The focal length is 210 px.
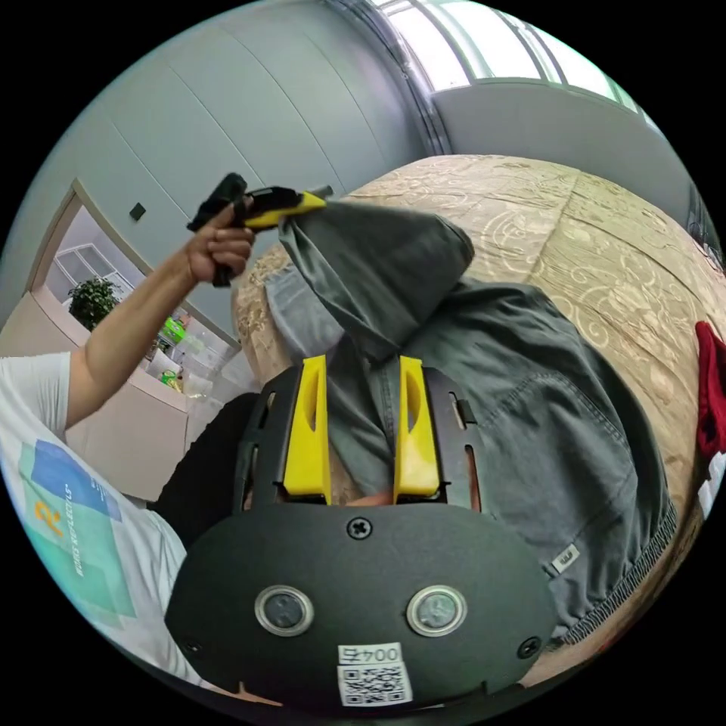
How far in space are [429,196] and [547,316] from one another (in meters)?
0.680

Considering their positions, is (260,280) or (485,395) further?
(260,280)

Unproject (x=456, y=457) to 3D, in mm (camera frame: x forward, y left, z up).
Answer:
(67, -33, -32)

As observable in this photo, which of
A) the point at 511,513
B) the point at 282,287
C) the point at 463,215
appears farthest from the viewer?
the point at 282,287

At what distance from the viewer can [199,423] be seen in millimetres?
1715

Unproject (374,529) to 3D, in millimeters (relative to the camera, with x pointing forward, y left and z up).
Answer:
(45, -2, -41)

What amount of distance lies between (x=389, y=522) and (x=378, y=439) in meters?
0.214

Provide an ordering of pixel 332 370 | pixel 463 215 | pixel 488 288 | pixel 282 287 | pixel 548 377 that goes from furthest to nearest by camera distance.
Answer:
pixel 282 287, pixel 463 215, pixel 332 370, pixel 488 288, pixel 548 377

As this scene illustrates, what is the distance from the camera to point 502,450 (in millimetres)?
194

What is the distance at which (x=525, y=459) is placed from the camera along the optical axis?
178 mm

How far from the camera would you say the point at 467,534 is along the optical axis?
0.041 meters

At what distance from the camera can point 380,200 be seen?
0.739 meters

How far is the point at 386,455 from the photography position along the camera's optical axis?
0.239 m

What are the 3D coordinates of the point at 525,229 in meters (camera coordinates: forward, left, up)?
(0.355, -0.388, 0.337)

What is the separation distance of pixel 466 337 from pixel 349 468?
0.238 meters

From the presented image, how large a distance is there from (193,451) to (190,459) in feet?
0.065

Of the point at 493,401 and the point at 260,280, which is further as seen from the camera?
the point at 260,280

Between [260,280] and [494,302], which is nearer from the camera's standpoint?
[494,302]

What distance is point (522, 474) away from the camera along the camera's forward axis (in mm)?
172

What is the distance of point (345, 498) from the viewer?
0.244 m

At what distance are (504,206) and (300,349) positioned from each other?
0.691 m

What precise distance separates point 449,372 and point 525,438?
0.127 meters

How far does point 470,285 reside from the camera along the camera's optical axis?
0.923 ft
